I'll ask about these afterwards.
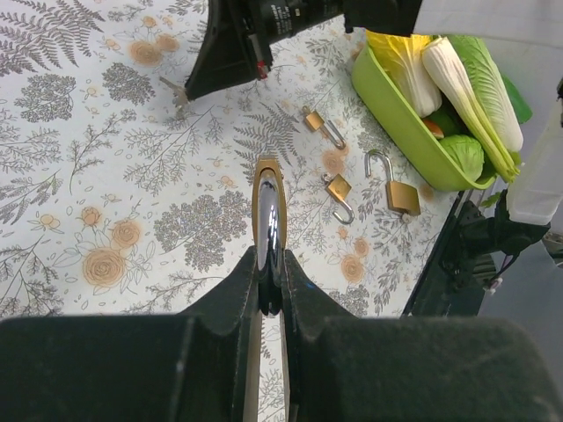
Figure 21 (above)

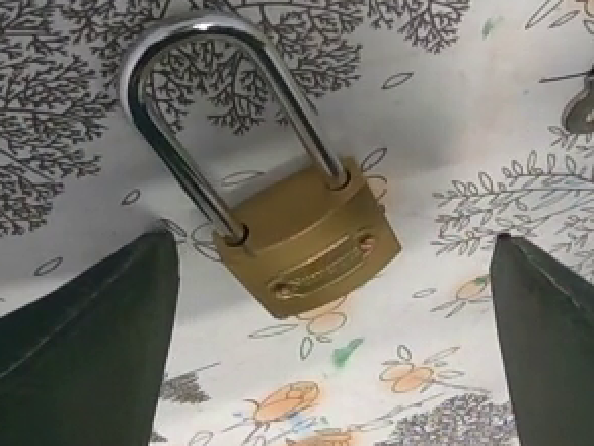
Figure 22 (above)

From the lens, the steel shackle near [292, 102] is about 13.1 cm away.
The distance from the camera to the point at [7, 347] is 9.2 cm.
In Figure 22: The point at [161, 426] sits 20.5 cm from the camera.
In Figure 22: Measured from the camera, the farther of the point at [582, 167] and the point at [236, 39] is the point at [582, 167].
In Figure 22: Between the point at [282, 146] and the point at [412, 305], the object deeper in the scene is the point at [412, 305].
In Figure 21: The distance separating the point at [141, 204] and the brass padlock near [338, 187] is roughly 28.9 cm.
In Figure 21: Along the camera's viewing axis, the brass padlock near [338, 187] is 53.2 cm out.
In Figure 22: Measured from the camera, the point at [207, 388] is 19.8 cm away.
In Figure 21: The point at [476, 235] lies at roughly 61.8 cm from the camera.
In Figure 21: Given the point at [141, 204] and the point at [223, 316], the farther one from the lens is the point at [141, 204].
